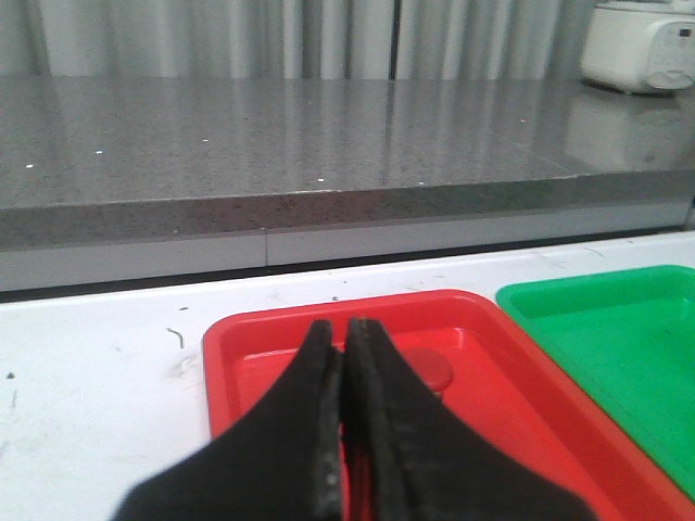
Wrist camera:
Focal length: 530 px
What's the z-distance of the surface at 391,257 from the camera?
0.629 metres
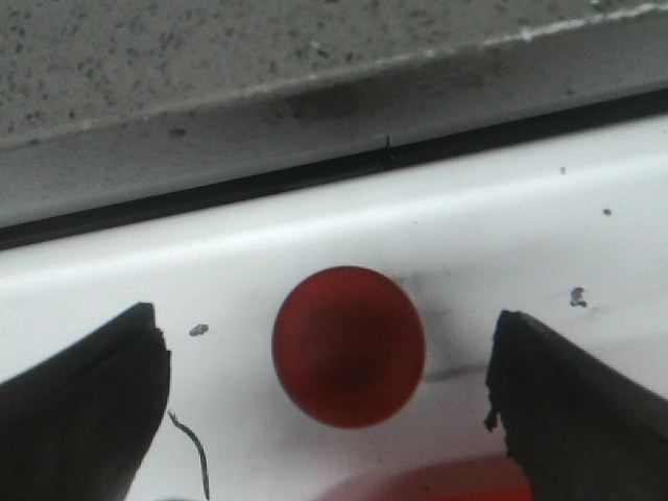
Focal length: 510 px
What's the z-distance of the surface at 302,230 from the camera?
0.212 metres
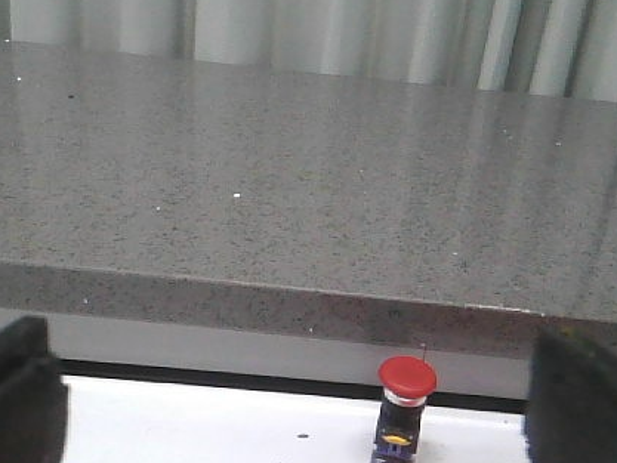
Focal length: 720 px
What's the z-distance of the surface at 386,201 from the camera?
0.689 metres
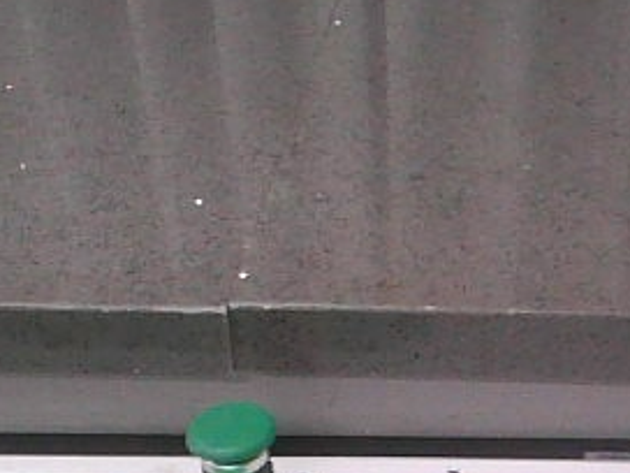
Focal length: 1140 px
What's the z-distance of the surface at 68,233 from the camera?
0.627 metres
